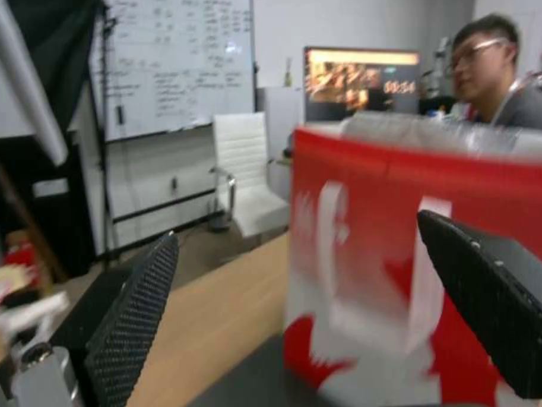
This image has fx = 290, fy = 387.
farther of the spot at (152, 80) and the spot at (74, 84): the spot at (152, 80)
the spot at (364, 82) depth beyond the spot at (389, 372): 1.079 meters
the spot at (469, 180) distance from lens: 0.231 meters
measured depth of the spot at (170, 28): 2.261 meters
the spot at (509, 208) range from camera: 0.220 meters
